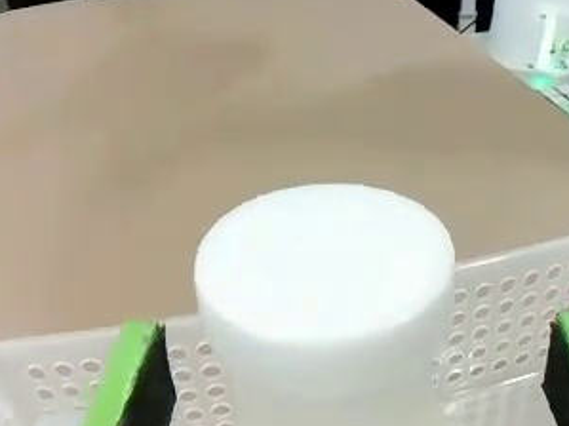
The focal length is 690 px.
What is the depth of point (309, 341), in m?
0.109
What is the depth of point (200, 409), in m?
0.271
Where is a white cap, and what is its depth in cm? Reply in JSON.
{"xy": [322, 282], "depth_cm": 12.1}
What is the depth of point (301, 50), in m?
0.738
